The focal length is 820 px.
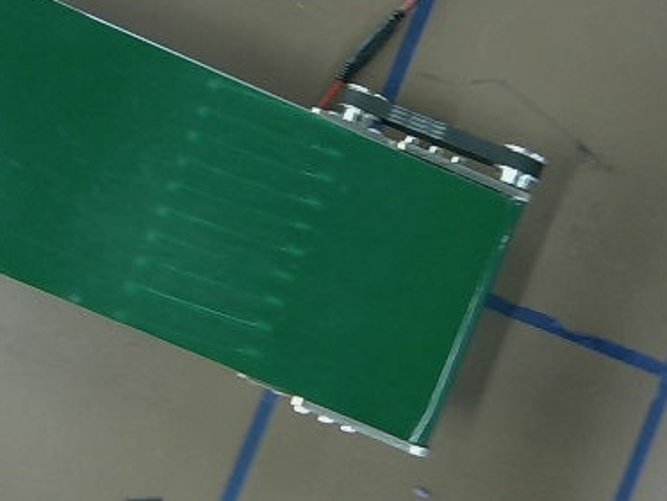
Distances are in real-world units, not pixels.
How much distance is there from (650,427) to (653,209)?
5.51 inches

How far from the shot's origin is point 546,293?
526mm

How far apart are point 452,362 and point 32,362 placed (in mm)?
264

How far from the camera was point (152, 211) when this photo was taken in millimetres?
452

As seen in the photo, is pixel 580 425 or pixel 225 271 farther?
pixel 580 425

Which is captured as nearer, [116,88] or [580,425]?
[116,88]

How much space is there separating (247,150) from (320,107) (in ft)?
0.266

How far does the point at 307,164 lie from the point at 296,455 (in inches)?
7.69

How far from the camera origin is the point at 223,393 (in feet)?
1.740

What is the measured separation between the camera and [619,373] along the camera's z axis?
20.86 inches

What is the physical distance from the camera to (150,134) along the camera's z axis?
1.477 ft

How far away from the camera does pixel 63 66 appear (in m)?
0.447

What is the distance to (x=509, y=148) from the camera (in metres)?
0.491

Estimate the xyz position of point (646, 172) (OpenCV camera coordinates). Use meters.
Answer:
(0.200, -0.050, 0.521)

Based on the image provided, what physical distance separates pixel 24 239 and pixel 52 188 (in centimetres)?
3.2

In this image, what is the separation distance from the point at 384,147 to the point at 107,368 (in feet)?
0.749

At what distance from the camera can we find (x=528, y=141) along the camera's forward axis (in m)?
0.519

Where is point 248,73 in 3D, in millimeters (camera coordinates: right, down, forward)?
(-53, -111, 515)

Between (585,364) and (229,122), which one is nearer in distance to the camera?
(229,122)

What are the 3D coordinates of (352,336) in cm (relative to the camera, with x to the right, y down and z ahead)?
(1.0, 4.7, 45.6)

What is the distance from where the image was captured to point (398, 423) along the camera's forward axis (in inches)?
18.04
